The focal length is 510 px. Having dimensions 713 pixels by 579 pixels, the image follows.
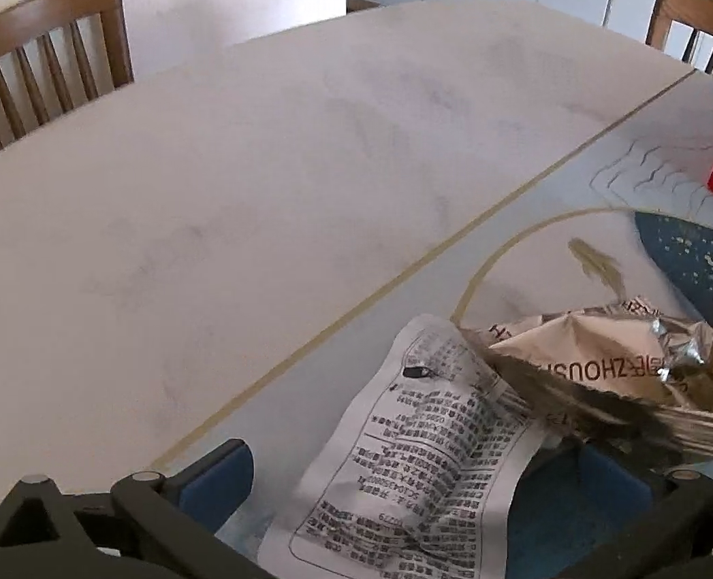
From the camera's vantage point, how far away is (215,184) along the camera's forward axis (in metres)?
0.264

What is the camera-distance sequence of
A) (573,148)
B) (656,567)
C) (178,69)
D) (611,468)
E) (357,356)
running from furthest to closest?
(178,69) → (573,148) → (357,356) → (611,468) → (656,567)

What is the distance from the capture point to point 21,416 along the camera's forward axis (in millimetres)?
170

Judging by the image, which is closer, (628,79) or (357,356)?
(357,356)

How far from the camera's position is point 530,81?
1.179 feet

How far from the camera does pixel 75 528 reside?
0.070m

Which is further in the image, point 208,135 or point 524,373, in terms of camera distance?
point 208,135

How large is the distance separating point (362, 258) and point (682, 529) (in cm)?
17.5

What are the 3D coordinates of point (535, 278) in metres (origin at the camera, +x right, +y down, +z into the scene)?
(0.078, -0.005, 0.214)

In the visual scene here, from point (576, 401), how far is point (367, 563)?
7.7cm

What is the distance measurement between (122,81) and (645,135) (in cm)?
90.4

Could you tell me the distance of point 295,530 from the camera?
13.6cm

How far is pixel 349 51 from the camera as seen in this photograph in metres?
0.390

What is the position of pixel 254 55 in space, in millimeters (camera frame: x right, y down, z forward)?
(-88, -193, 387)

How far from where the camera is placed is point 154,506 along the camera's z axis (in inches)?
3.21

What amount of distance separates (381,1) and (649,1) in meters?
1.521

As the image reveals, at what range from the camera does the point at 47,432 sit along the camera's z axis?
166mm

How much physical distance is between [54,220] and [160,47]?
0.868 metres

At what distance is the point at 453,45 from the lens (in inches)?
15.98

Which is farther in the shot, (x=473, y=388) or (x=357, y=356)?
(x=357, y=356)

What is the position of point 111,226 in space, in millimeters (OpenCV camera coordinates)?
(-128, -34, 244)

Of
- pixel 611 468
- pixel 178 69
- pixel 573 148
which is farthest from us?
pixel 178 69

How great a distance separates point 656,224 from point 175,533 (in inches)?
10.54
